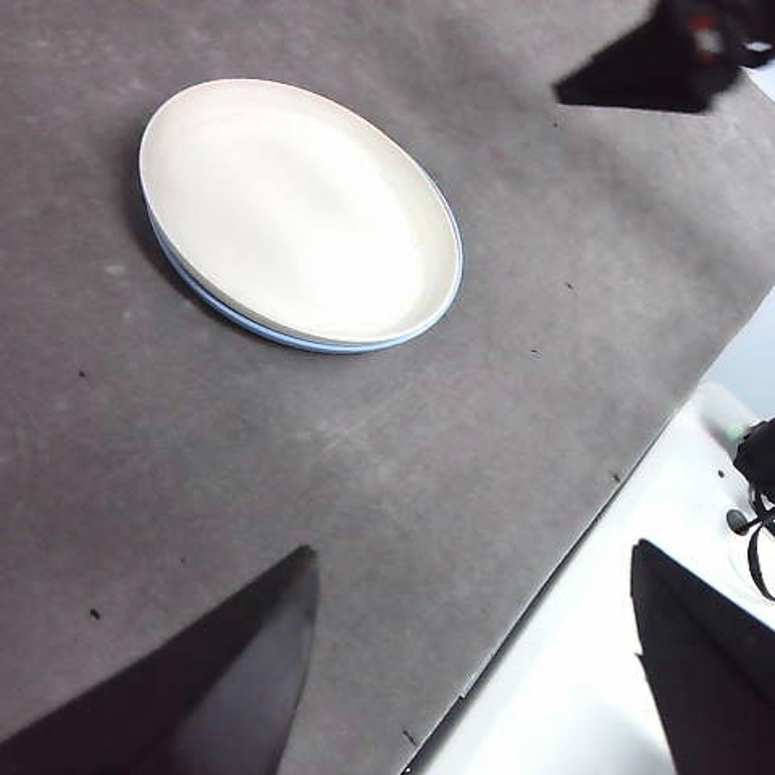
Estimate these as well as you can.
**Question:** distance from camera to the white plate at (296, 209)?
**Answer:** approx. 49.0 cm

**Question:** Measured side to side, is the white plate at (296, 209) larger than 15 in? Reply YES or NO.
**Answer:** NO

